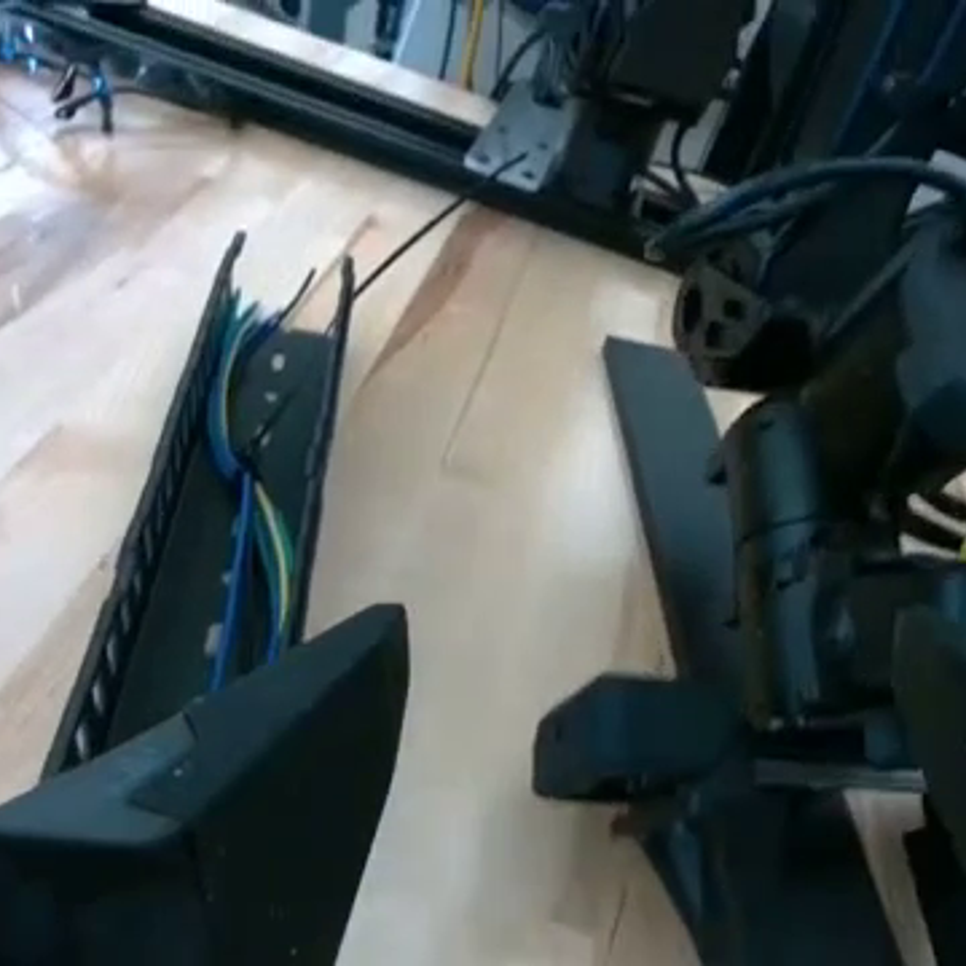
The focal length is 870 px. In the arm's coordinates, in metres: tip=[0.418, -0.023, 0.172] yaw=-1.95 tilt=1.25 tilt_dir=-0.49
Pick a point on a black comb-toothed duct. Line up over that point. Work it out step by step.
Black comb-toothed duct: pixel (170, 548)
Going straight down, the gripper lands: below the picture
Gap right in the picture ≈ -0.105 m
Gap up in the picture ≈ 0.144 m
Picture right, in the arm's axes = (cos(yaw), sin(yaw)) = (cos(-1.95), sin(-1.95)) = (-0.370, -0.929)
Picture up, in the arm's axes = (-sin(yaw), cos(yaw)) = (0.929, -0.370)
Move = gap right × picture right + gap up × picture up = -0.105 × (-0.370, -0.929) + 0.144 × (0.929, -0.370) = (0.173, 0.044) m
Goal = tip + move = (0.418, -0.023) + (0.173, 0.044) = (0.591, 0.021) m
Distance to move = √(0.173² + 0.044²) = 0.179 m
Lined up already (within 0.02 m)? 0.179 ≥ 0.02, so no
